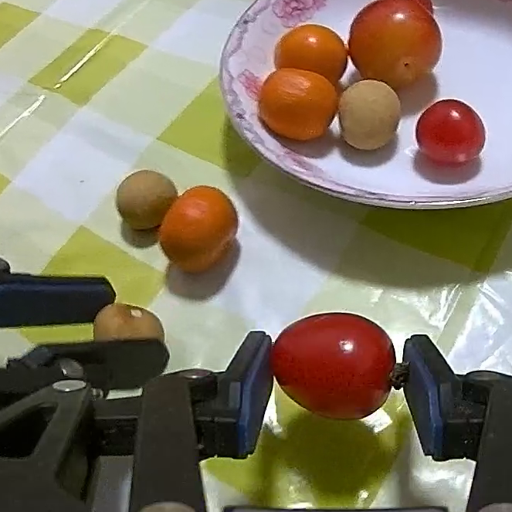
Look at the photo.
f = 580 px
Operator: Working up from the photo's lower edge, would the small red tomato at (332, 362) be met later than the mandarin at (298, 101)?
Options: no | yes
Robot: no
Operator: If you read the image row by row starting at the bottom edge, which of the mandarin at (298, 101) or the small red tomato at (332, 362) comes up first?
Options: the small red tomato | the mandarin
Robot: the small red tomato
